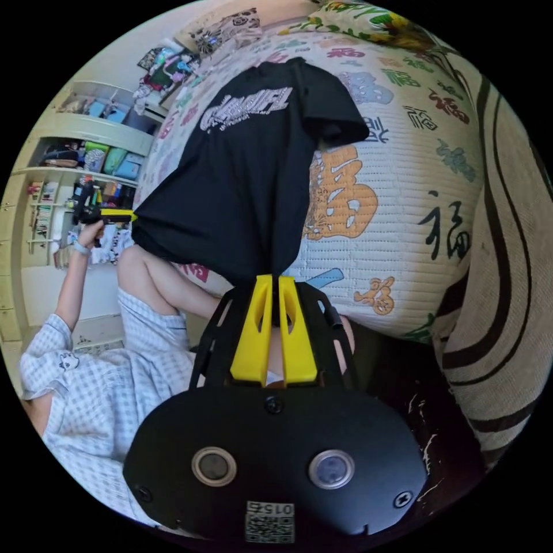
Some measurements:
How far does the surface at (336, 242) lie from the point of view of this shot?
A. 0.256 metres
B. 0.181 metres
A. 0.256 metres
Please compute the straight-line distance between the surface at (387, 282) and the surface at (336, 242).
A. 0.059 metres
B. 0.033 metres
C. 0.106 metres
C. 0.106 metres
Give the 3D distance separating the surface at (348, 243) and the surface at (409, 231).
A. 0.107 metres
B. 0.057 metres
A. 0.107 metres
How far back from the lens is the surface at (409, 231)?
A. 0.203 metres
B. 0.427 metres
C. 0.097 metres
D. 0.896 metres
A. 0.203 metres
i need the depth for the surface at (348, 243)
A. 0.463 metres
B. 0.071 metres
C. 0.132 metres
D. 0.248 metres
D. 0.248 metres
